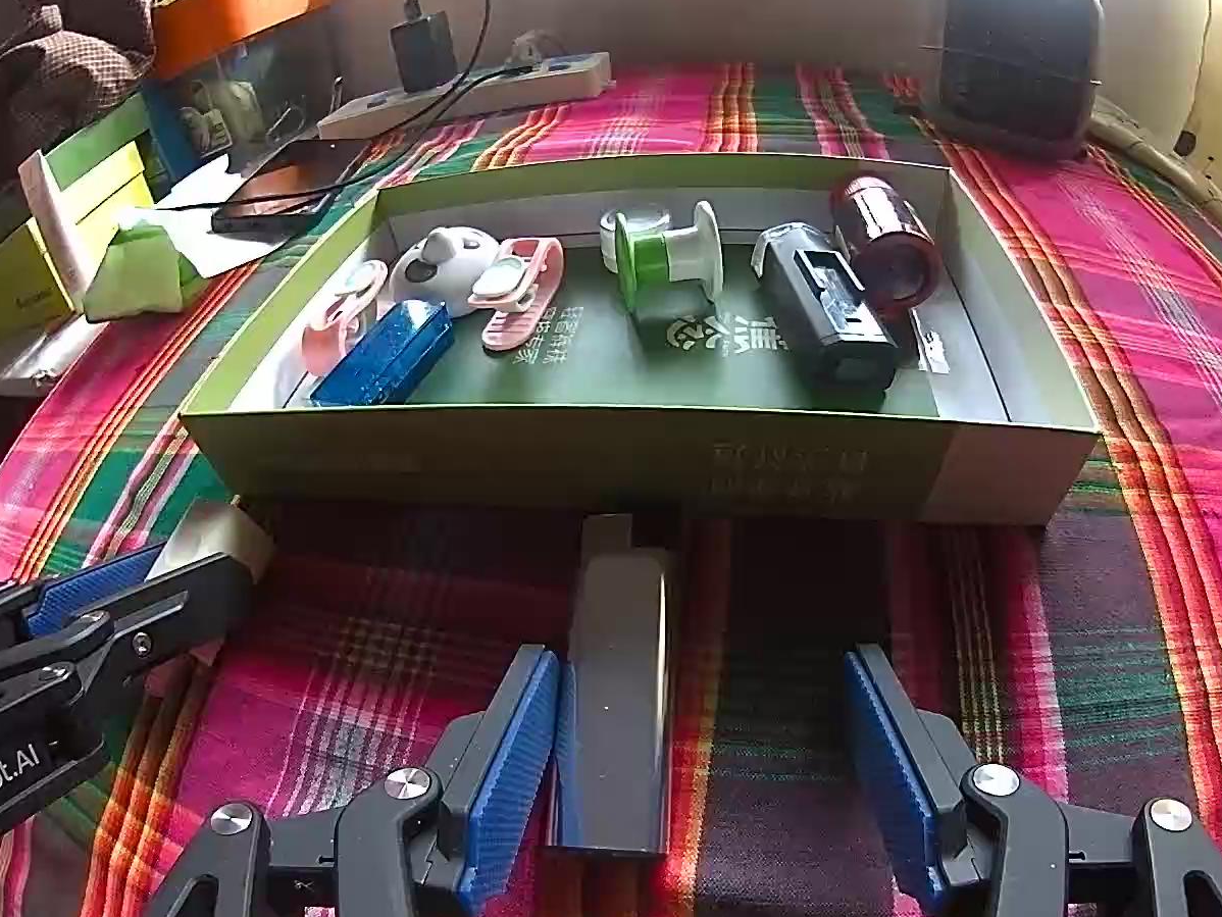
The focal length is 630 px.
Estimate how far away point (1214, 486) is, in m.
0.150
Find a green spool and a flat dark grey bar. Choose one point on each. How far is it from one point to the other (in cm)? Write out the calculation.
Green spool: at (661, 257), depth ≈ 18.6 cm
Flat dark grey bar: at (621, 683), depth ≈ 11.6 cm
Gap in the image plane ≈ 11.2 cm
Depth gap = 18.6 - 11.6 = 7.0 cm
Total distance = sqrt(gap in the image plane^2 + depth gap^2) = sqrt(11.2^2 + 7.0^2) = 13.2 cm
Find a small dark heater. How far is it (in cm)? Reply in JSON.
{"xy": [1015, 63], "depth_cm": 27.9}
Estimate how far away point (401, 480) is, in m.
0.148
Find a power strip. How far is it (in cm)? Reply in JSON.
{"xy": [477, 98], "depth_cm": 39.6}
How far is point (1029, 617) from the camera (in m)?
0.130
